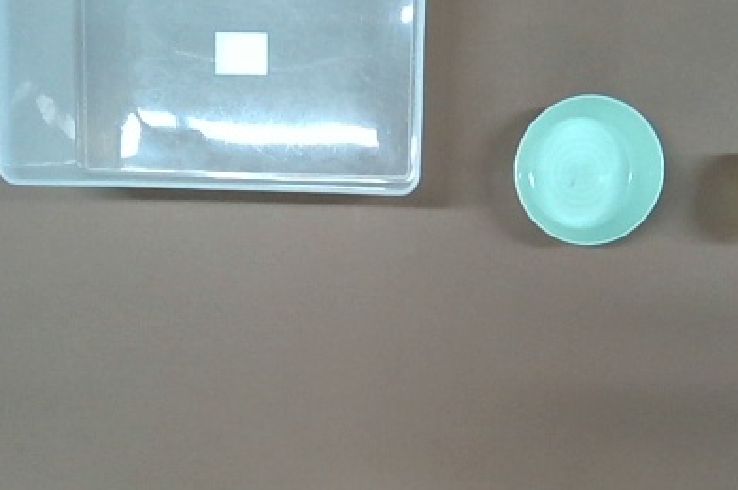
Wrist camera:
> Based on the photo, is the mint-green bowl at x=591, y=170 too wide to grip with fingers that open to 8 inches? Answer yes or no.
no
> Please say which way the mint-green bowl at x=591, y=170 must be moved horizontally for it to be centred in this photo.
left
